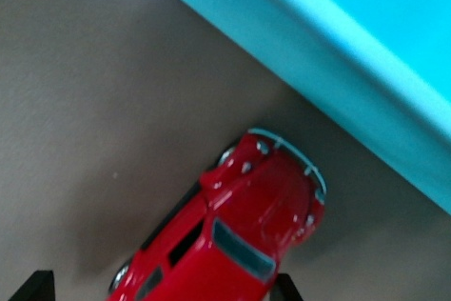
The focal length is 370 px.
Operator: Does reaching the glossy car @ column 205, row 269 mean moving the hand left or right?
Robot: Right.
